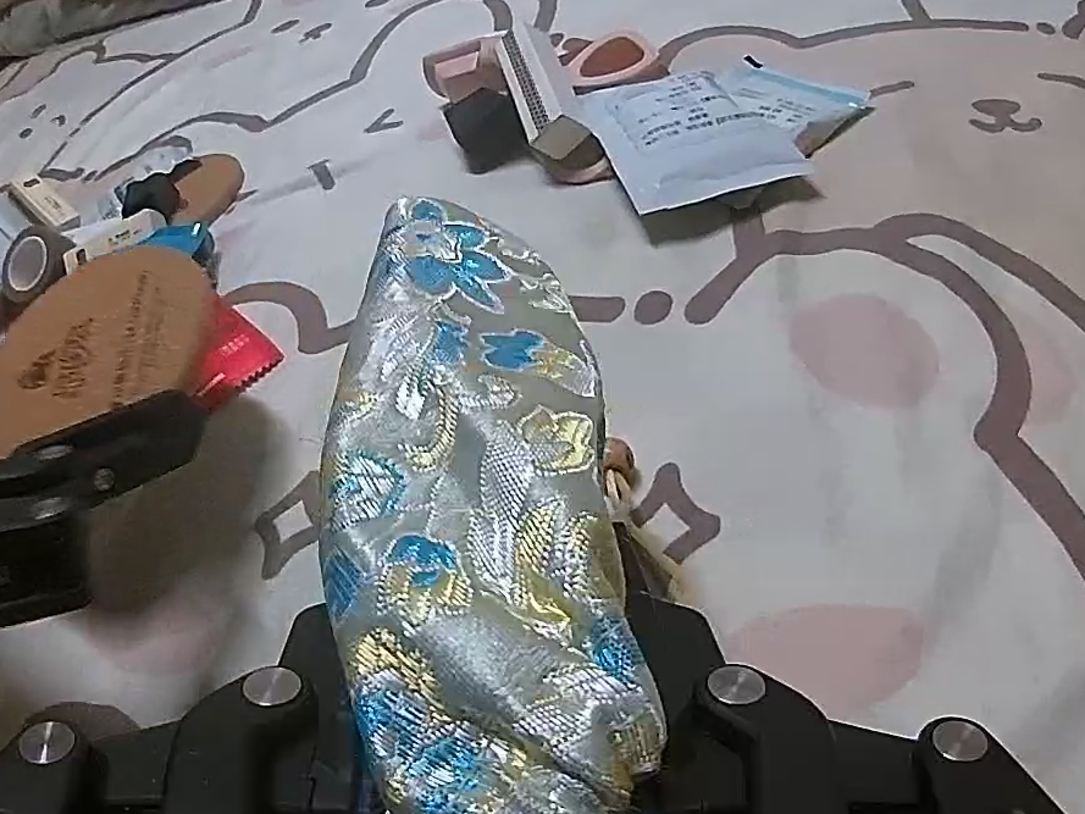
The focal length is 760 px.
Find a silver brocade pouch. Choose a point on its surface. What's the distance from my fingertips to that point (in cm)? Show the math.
Where the fingertips would meet: pixel (507, 561), depth ≈ 12.9 cm
Silver brocade pouch: pixel (504, 695), depth ≈ 7.0 cm
Ahead = object depth - fingertip depth = 7.0 - 12.9 = -5.9 cm
Right of the fingertips ≈ -0.1 cm
Down from the fingertips ≈ -0.2 cm
Total distance = √(ahead² + right² + down²) = √((-5.9)² + (-0.1)² + (-0.2)²) = 5.9 cm
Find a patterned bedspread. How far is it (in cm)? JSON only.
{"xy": [1074, 425], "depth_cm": 15.7}
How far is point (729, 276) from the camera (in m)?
0.231
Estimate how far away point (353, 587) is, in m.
0.082
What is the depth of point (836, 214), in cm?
24.0
